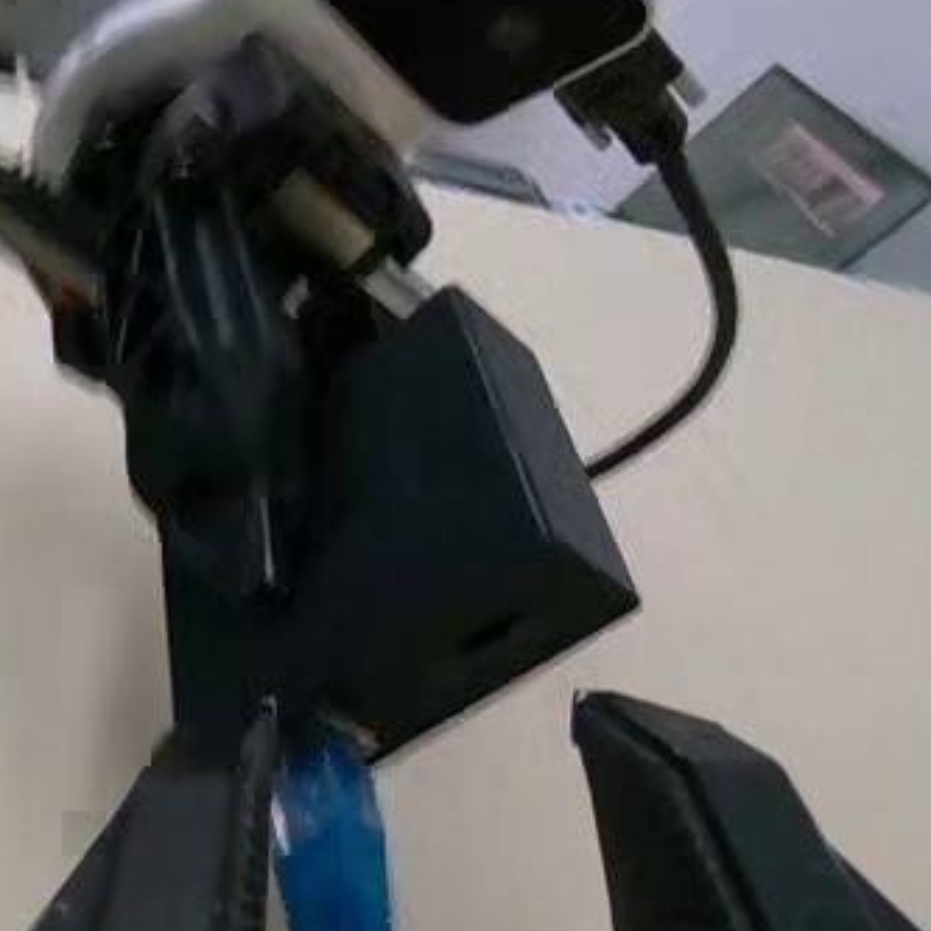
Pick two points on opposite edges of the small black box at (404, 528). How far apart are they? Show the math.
Real size ≈ 6.4 cm
Endpoints: (170, 667), (565, 434)
Apparent size = √((565 - 170)² + (667 - 434)²) = 459 px
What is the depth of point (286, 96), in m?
0.16
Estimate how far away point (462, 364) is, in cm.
14.0
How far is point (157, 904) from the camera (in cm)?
6.8
